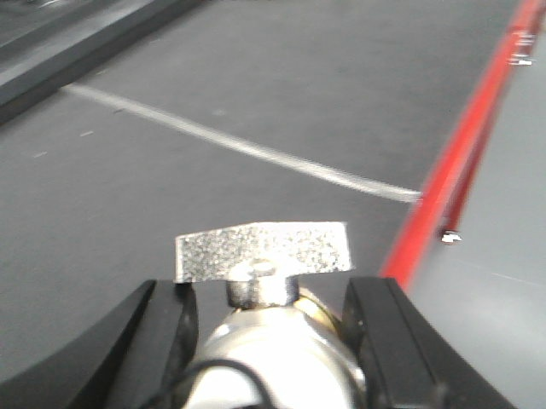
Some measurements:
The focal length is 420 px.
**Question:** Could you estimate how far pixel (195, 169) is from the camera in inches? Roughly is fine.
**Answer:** 30 inches

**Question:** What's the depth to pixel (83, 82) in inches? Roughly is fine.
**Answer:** 61 inches

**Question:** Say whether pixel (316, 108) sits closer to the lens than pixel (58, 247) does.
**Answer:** No

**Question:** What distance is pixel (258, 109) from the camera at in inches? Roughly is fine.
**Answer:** 34 inches

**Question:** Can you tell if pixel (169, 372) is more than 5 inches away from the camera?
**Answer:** No

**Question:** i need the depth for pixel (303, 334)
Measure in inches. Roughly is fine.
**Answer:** 4 inches

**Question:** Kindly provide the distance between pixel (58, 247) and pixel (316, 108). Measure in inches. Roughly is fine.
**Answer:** 20 inches

